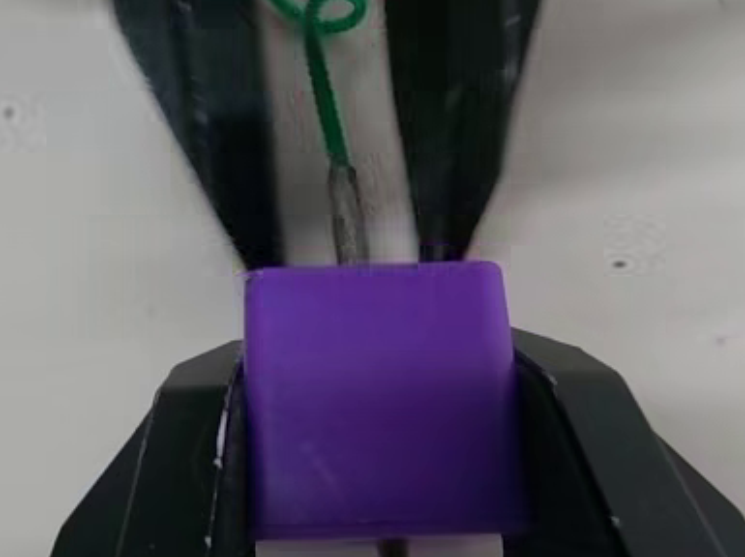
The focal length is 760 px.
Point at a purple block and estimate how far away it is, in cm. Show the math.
Position in the image: (376, 405)
Opposite edges: (375, 266), (390, 538)
Apparent size = √((390 − 375)² + (538 − 266)²) = 272 px
Actual size ≈ 2.9 cm
Depth = focal length × actual size ÷ apparent size = 760 × 2.9 ÷ 272 = 8.1 cm
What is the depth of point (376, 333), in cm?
8.2
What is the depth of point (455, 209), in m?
0.10
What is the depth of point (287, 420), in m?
0.08
